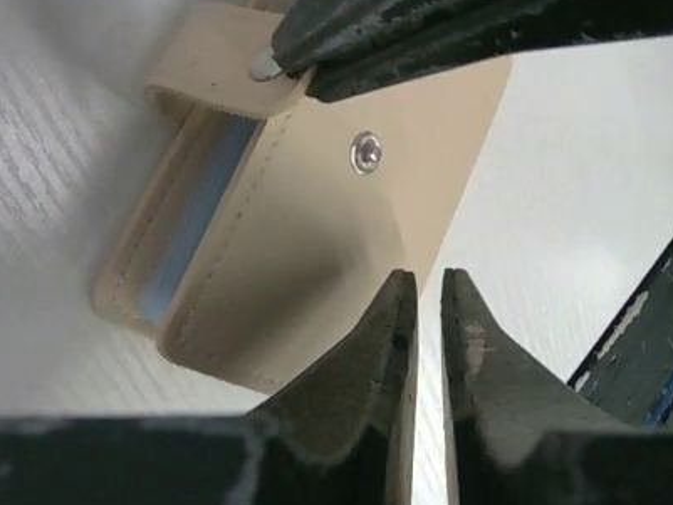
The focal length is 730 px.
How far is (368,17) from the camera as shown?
0.097 metres

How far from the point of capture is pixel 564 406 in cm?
7.8

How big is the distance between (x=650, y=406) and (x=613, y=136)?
0.439 ft

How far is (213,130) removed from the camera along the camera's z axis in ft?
0.504

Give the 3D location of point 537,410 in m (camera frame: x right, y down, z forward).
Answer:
(0.022, 0.017, 0.078)

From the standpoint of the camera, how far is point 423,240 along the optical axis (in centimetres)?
17.2

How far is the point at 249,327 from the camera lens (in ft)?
0.447

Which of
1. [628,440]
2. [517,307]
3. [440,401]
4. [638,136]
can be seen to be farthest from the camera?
[638,136]

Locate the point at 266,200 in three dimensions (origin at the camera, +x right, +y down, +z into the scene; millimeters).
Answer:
(-12, -10, 133)

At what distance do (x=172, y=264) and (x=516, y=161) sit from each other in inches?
5.18

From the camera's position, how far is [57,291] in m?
0.146

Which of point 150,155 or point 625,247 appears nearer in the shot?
point 150,155

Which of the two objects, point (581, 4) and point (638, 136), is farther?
point (638, 136)

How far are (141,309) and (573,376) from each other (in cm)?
18.9

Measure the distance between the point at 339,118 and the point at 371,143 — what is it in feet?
0.036

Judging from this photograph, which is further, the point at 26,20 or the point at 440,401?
the point at 440,401

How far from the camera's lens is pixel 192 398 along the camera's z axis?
0.557ft

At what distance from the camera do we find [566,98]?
0.833 ft

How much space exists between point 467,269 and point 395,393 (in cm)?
14.6

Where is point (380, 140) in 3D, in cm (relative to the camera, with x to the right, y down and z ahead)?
(0.9, -2.4, 15.2)

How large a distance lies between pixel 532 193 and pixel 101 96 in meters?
0.153

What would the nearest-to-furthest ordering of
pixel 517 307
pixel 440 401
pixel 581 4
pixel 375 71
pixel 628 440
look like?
pixel 628 440, pixel 581 4, pixel 375 71, pixel 440 401, pixel 517 307

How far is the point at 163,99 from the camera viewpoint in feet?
0.503
